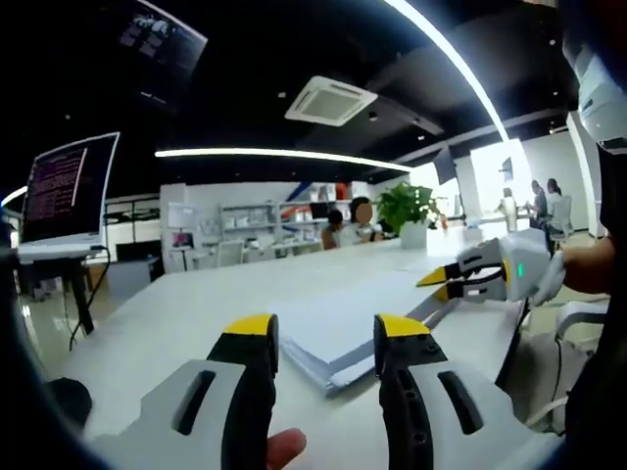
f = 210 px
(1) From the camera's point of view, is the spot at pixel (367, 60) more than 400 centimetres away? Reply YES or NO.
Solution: NO
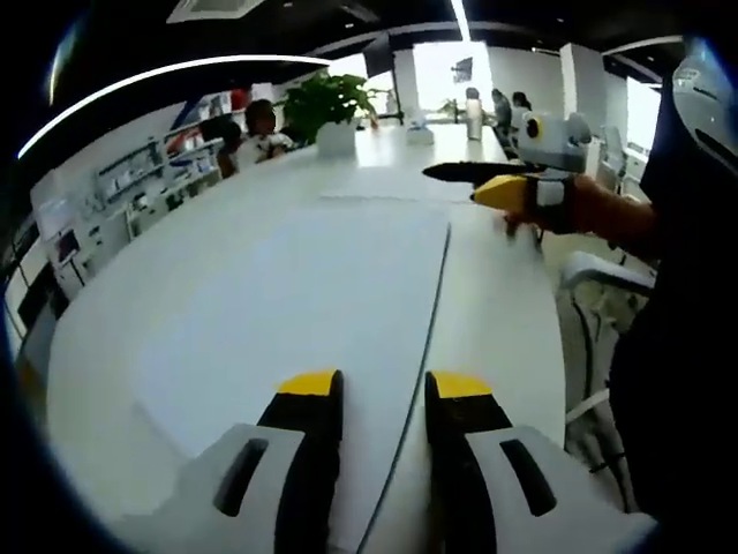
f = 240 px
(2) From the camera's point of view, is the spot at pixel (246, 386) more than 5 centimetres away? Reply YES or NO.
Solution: YES
